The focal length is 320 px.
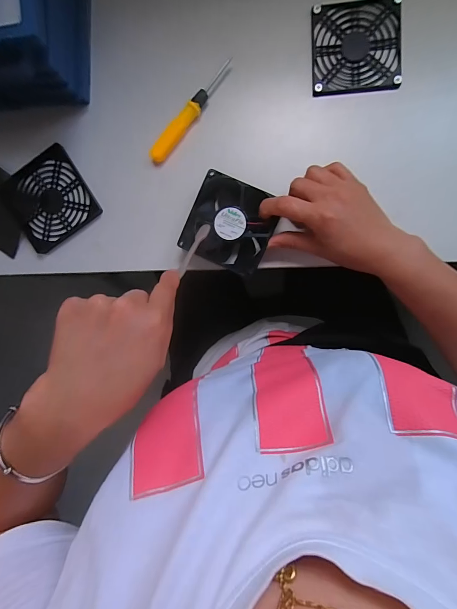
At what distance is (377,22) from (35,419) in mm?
486

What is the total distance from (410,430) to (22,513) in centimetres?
31.8

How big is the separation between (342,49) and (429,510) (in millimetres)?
420

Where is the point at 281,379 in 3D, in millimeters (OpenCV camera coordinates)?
(44, 62, 269)

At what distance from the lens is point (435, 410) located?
22.4 cm

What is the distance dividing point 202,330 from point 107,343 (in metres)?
0.413

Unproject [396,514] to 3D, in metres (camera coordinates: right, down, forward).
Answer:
(0.092, 0.115, 0.177)

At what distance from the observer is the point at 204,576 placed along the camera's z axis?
171 millimetres

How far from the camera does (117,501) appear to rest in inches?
8.67

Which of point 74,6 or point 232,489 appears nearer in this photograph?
point 232,489

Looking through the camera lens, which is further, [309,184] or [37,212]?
[37,212]

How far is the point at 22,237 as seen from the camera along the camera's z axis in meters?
0.395

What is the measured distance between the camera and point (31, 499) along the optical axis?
0.277 metres

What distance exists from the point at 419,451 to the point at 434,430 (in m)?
0.019

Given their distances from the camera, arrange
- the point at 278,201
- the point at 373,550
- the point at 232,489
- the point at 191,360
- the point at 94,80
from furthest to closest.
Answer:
the point at 191,360 > the point at 94,80 > the point at 278,201 > the point at 232,489 > the point at 373,550

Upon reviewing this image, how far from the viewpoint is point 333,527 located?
0.569 ft

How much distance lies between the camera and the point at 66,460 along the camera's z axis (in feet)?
0.748

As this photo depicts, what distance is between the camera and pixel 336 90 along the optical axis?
1.131ft

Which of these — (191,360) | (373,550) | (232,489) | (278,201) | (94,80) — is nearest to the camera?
(373,550)

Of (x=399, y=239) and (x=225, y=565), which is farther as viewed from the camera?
(x=399, y=239)

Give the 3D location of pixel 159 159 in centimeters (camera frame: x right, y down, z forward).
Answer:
(-8.0, -16.9, 36.8)

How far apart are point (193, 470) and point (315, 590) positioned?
9.7cm

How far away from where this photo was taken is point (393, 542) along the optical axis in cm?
16.5
